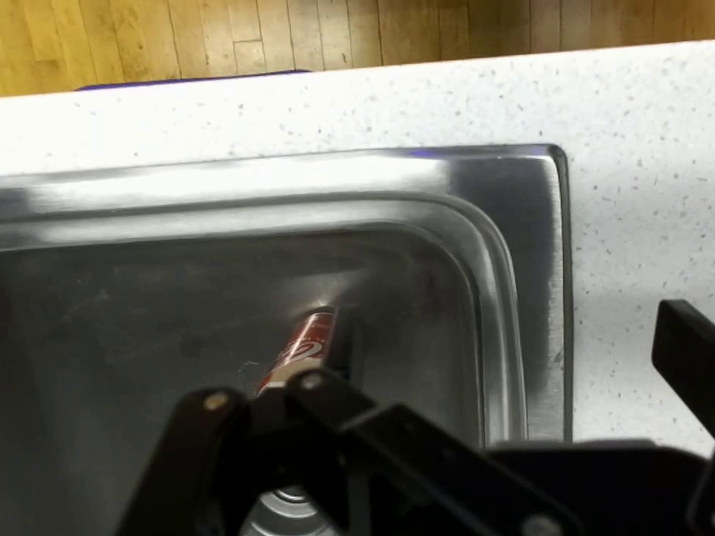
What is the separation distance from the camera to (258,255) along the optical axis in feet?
1.001

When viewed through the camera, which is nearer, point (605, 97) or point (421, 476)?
point (421, 476)

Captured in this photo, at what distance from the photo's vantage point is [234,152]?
29.1 centimetres

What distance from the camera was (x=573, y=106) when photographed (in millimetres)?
257

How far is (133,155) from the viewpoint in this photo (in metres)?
0.299

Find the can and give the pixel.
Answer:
(307, 343)

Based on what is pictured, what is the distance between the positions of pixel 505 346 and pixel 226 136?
0.181m

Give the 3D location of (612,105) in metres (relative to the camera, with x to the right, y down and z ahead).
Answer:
(0.123, -0.079, 0.254)

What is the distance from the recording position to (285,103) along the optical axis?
279mm

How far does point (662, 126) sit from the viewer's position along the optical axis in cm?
25.3

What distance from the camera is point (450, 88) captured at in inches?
10.39

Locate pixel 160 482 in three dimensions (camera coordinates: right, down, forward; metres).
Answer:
(-0.031, 0.035, 0.091)

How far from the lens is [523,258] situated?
27.3 centimetres

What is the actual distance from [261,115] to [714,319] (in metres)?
0.261

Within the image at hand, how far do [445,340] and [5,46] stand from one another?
4.164 feet

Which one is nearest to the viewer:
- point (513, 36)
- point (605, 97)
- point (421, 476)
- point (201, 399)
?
point (421, 476)

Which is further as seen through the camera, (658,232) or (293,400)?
(658,232)

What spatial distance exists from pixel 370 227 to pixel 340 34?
2.981 feet
